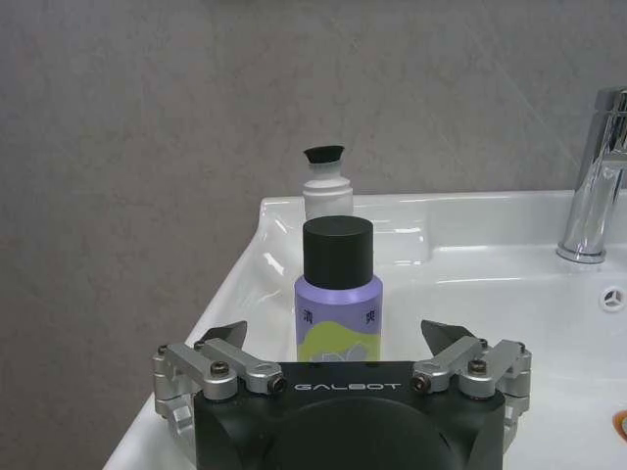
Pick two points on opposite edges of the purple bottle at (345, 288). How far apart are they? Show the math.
True size ≈ 4.3 cm
Edge pixels: (295, 288), (381, 288)
Apparent size = 381 - 295 = 86 px
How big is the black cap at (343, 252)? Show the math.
True size ≈ 3.3 cm
Edge pixels: (304, 252), (372, 252)
Apparent size = 372 - 304 = 68 px
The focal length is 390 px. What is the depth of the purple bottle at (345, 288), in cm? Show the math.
Depth = focal length * true size / apparent size = 390 * 4.3 / 86 = 19.5 cm
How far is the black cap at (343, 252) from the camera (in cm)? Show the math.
Depth = focal length * true size / apparent size = 390 * 3.3 / 68 = 18.9 cm
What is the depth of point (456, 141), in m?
0.50
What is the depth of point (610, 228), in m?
0.49
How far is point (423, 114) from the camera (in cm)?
48.6
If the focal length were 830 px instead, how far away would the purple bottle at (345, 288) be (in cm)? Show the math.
Depth = focal length * true size / apparent size = 830 * 4.3 / 86 = 41.5 cm
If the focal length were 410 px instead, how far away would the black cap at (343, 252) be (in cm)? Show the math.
Depth = focal length * true size / apparent size = 410 * 3.3 / 68 = 19.9 cm
